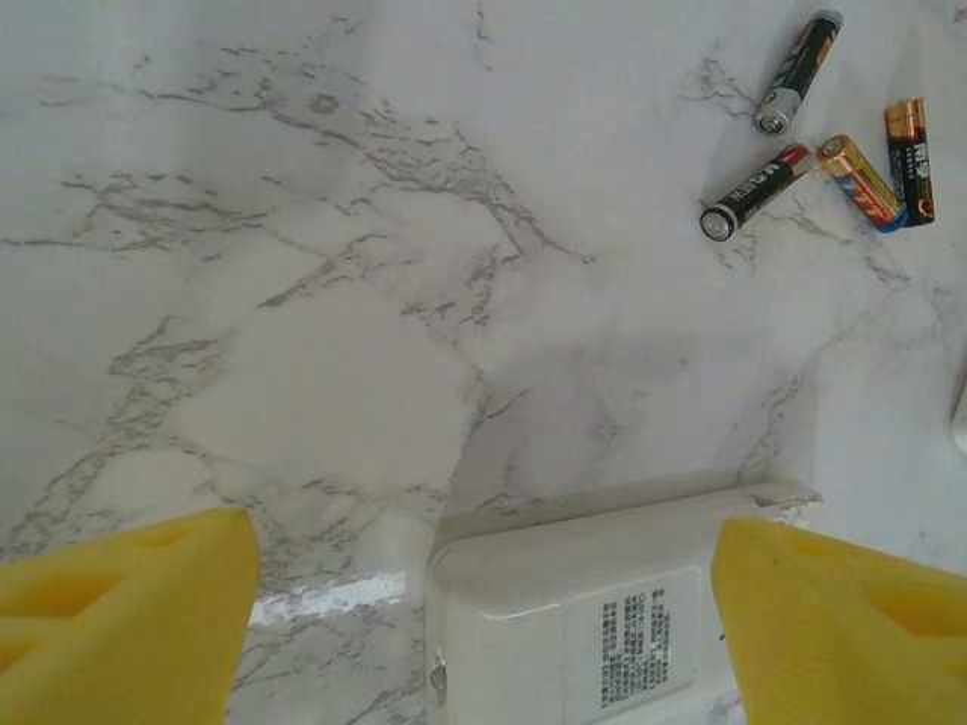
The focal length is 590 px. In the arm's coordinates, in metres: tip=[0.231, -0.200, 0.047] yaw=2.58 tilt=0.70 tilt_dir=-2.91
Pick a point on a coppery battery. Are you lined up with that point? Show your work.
Coppery battery: pixel (904, 117)
Spot straight below the gripper: (400, 489)
Offset right in the image ~ 0.178 m
Offset up in the image ~ 0.110 m
Image right, in the arm's axes = (cos(yaw), sin(yaw)) = (cos(2.58), sin(2.58)) = (-0.846, 0.533)
Image up, in the arm's axes = (-sin(yaw), cos(yaw)) = (-0.533, -0.846)
Move = offset right * image right + offset up * image up = 0.178 * (-0.846, 0.533) + 0.110 * (-0.533, -0.846) = (-0.209, 0.002) m
Goal = tip + move = (0.231, -0.200) + (-0.209, 0.002) = (0.022, -0.198) m
Distance to move = sqrt((-0.209)**2 + 0.002**2) = 0.209 m
Lined up (within 0.02 m)? 0.209 >= 0.02, so no
